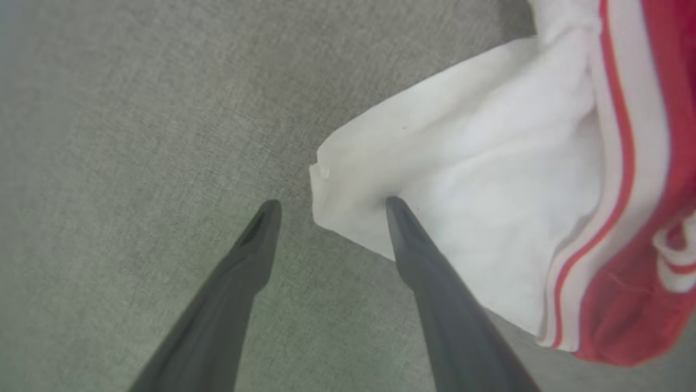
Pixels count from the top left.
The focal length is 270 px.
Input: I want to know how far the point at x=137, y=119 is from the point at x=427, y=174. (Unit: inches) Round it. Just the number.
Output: 5
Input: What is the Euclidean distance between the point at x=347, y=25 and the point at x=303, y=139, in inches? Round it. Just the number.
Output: 2
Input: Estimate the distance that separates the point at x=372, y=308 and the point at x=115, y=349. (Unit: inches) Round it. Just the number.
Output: 5
